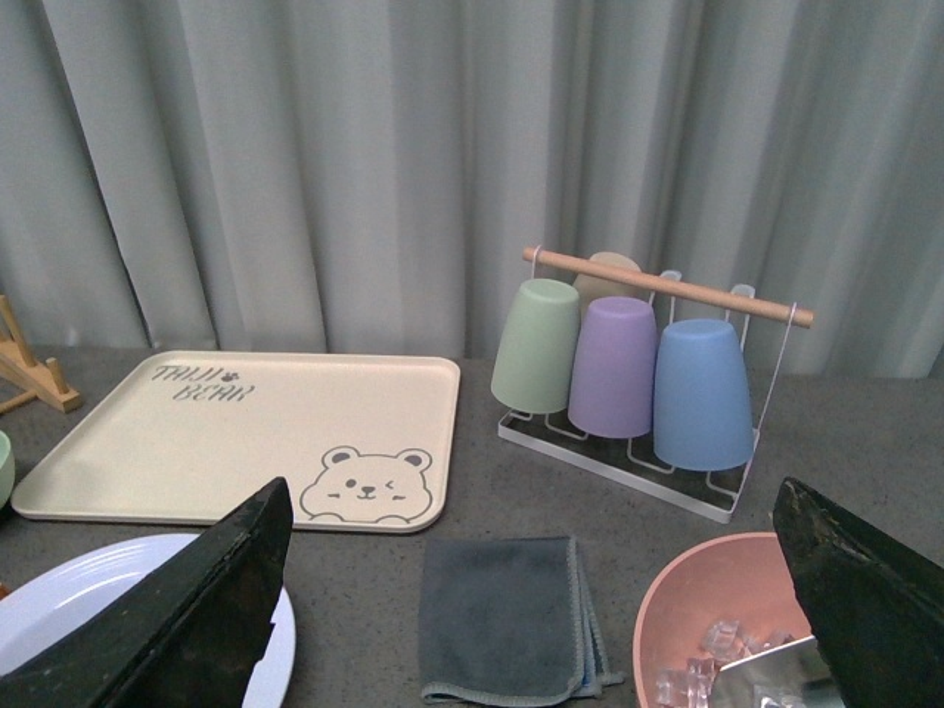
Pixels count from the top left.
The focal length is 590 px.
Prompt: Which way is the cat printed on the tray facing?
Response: It's a bear, not a cat

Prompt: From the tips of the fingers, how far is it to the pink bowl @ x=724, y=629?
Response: 13 inches

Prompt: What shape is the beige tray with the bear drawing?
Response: Rectangle with rounded corners

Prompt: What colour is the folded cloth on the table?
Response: The folded cloth is dark grey.

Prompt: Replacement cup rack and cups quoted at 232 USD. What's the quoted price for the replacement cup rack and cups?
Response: 232 USD

